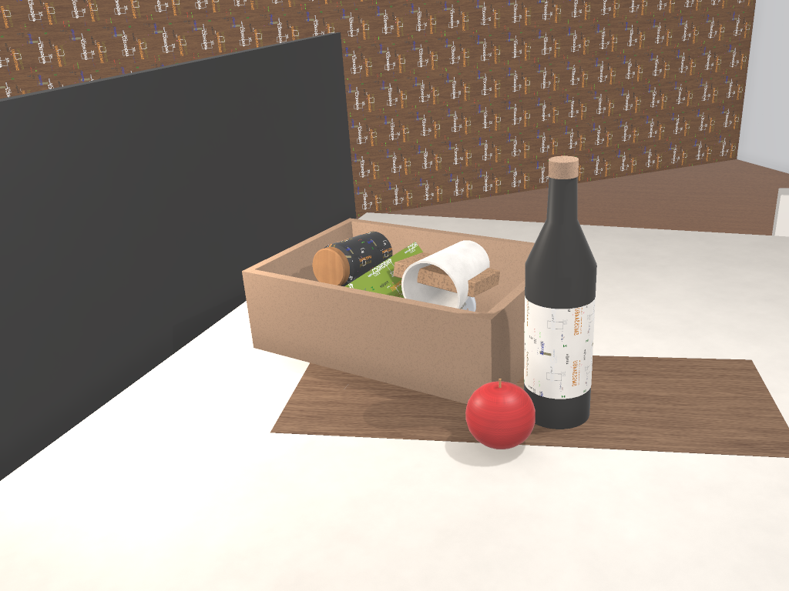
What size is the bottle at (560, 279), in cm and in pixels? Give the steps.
Actual size ≈ 30.5 cm
Opposite edges: (559, 429), (561, 156)
Apparent size = √((561 - 559)² + (429 - 156)²) = 273 px
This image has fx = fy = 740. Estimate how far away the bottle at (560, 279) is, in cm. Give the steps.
Distance = focal length · actual size / apparent size = 740 · 30.5 / 273 = 82.7 cm
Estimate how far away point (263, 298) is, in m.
1.03
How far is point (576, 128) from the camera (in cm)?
430.6
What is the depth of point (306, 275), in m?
1.14
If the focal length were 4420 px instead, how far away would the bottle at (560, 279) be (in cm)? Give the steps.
Distance = focal length · actual size / apparent size = 4420 · 30.5 / 273 = 493.8 cm
